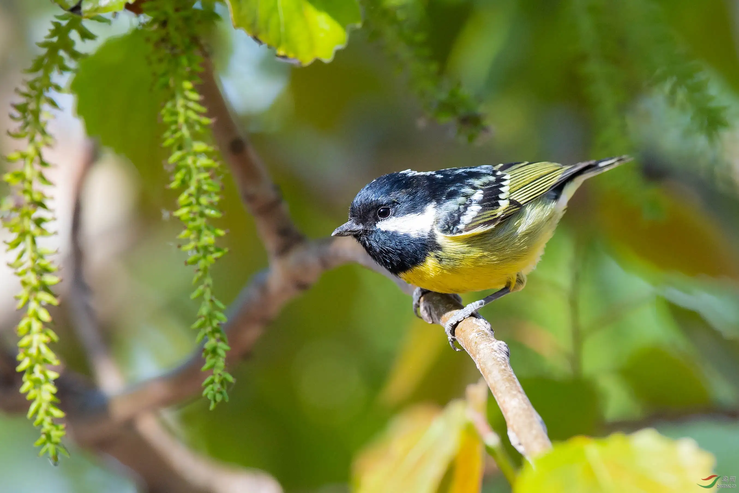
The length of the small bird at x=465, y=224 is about 0.098 meters.
